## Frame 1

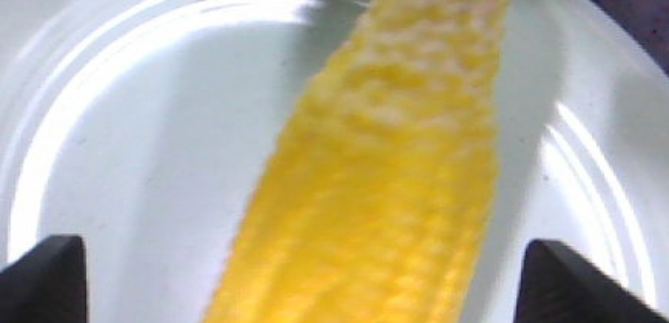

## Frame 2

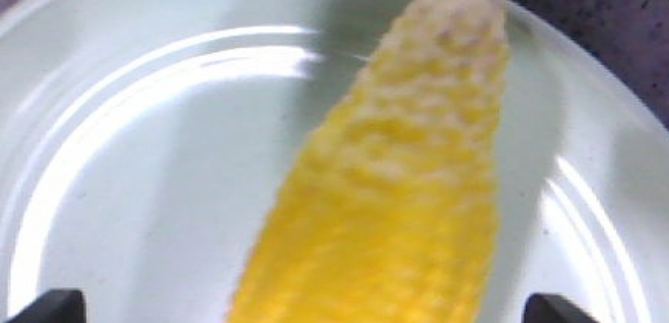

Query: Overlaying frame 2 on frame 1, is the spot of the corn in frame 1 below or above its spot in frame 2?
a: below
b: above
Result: b
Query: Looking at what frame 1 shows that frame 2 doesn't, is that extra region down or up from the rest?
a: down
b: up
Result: a
